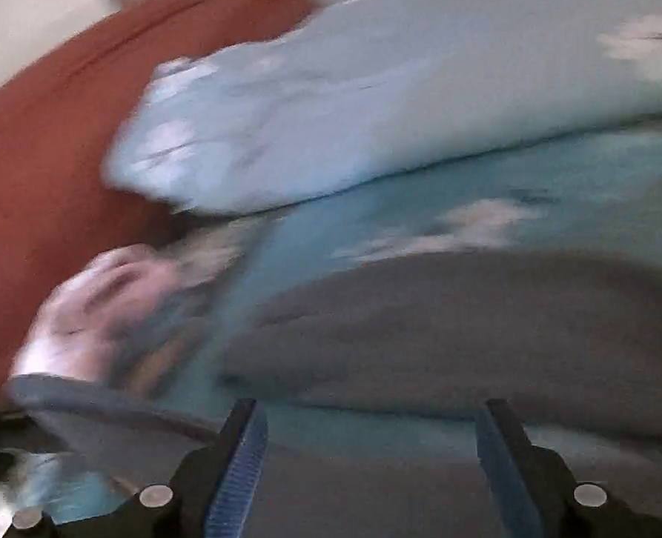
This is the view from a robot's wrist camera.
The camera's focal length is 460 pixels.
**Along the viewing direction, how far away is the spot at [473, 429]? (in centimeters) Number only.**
25.5

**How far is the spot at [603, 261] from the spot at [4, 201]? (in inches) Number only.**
44.2

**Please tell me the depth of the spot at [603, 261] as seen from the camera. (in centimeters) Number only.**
24.9

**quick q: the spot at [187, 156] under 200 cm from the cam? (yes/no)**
Yes

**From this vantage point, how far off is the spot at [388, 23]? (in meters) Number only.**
1.083

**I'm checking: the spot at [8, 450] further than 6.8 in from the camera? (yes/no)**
Yes

